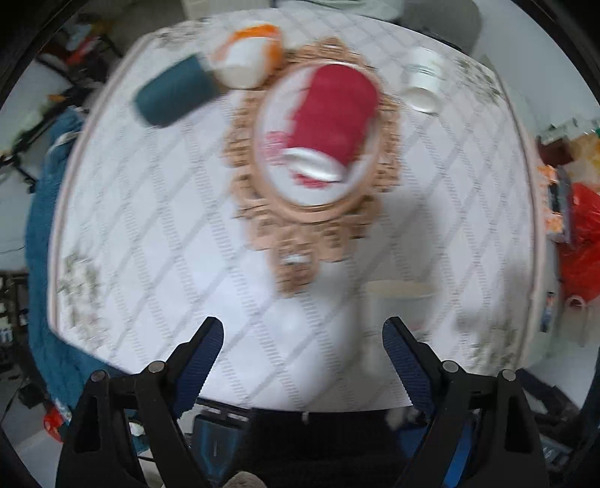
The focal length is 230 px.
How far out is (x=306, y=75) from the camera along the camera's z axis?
26.0 centimetres

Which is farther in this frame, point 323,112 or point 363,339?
point 363,339

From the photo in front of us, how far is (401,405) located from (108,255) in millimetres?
461

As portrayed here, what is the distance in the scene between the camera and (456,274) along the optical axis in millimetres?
255

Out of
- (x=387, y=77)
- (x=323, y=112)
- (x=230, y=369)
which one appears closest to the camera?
(x=323, y=112)

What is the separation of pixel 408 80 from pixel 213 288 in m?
0.399

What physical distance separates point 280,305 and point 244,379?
10.4cm

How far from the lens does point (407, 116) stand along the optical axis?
0.262m

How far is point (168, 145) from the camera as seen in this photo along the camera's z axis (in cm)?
25.3

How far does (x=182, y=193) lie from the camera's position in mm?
251

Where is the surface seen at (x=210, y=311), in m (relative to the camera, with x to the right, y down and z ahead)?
(-0.105, 0.065, 0.245)

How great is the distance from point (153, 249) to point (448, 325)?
39.4 cm

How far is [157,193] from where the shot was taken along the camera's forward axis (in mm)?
250

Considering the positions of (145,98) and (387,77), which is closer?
(145,98)

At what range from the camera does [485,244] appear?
0.259m

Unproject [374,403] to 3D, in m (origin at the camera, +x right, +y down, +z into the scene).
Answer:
(0.094, 0.193, 0.245)

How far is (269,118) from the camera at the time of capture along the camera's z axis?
0.257 meters
